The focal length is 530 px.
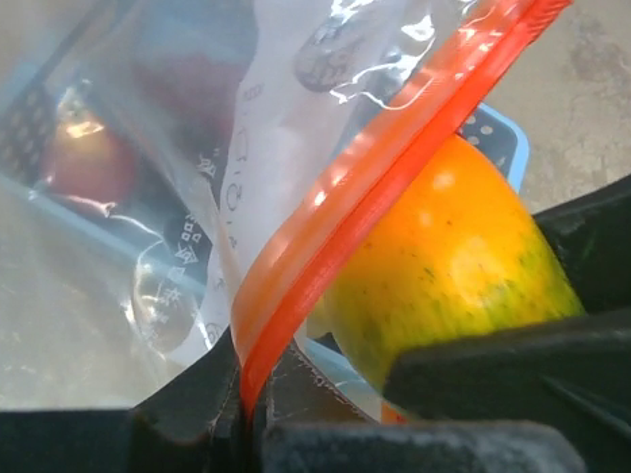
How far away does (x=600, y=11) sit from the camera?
1.915ft

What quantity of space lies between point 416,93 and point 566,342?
0.06 m

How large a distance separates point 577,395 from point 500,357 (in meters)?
0.02

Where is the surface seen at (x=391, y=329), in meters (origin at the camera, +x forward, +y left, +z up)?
(0.134, -0.019, -0.023)

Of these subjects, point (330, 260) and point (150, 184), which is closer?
point (330, 260)

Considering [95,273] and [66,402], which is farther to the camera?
[95,273]

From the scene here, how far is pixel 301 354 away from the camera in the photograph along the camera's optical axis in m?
0.10

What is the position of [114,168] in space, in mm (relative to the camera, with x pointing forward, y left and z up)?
(322, 126, 43)

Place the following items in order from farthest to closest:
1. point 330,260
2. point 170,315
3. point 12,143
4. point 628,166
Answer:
point 628,166
point 170,315
point 12,143
point 330,260

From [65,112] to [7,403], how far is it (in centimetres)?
17.3

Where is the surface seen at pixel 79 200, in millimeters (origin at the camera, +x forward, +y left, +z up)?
(310, 143, 22)

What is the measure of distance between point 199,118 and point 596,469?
29.3cm

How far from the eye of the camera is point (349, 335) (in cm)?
14.7

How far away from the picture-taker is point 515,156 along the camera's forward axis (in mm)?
365

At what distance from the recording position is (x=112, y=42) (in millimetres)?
332

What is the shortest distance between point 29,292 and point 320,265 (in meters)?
0.27

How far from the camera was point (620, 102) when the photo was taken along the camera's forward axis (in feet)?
1.80

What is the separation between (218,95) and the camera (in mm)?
343

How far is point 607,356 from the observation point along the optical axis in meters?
0.11

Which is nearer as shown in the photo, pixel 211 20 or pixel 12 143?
pixel 12 143

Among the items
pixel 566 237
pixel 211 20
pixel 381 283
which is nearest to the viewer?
pixel 381 283

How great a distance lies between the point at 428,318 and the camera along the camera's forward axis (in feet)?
0.42

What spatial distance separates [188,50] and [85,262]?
0.16m
